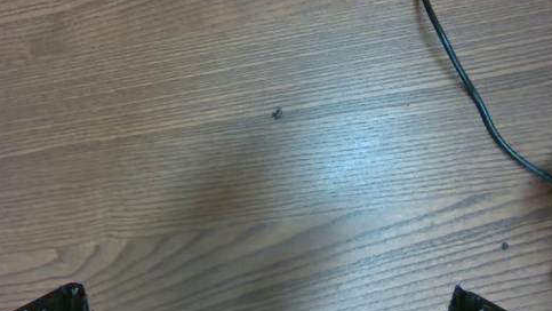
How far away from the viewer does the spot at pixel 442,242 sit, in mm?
304 mm.
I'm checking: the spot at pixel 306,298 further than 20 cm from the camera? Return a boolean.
True
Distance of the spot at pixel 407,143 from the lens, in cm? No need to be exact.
31 cm.
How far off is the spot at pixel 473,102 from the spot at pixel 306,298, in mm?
215 mm.
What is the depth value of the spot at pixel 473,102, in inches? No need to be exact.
12 in.
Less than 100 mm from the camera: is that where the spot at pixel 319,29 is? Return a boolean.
False
